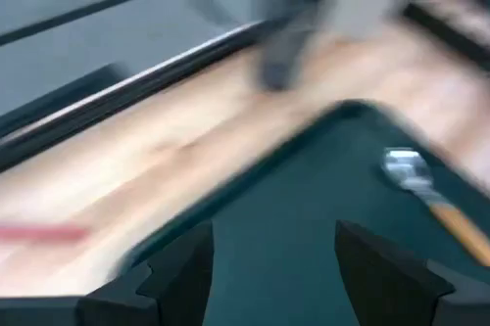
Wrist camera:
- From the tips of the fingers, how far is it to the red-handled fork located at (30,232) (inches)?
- About 13.0 inches.
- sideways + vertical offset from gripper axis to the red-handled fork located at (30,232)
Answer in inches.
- Left: 9.4 inches, down: 4.4 inches.
